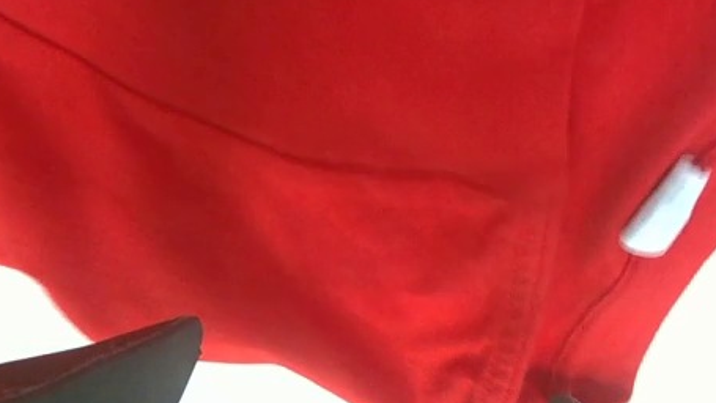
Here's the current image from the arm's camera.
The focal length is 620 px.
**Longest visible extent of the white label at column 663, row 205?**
around 2.9 cm

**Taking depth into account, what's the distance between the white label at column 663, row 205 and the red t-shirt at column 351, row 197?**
Somewhere around 8.1 cm.

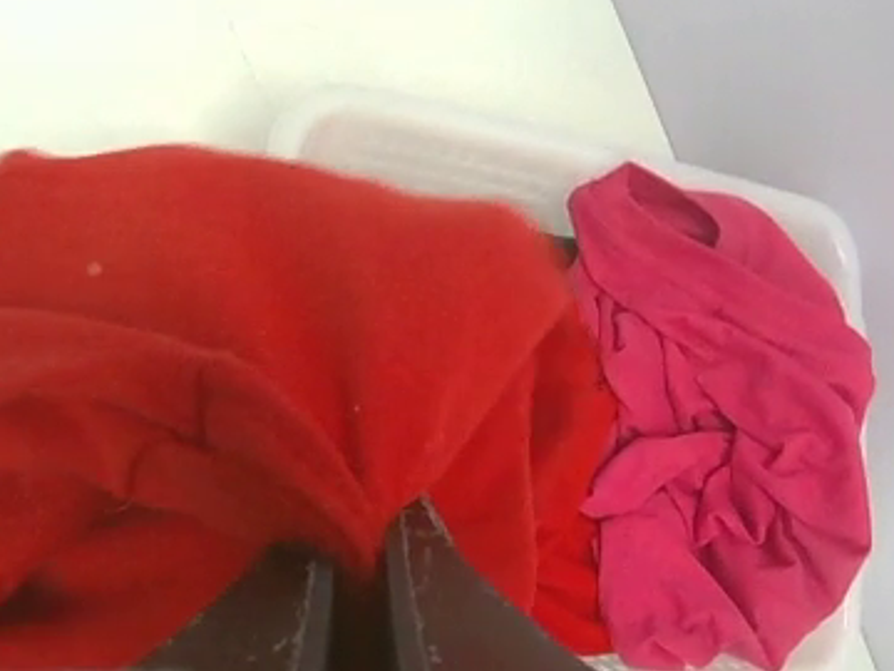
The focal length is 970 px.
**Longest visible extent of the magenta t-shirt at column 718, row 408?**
around 23.4 cm

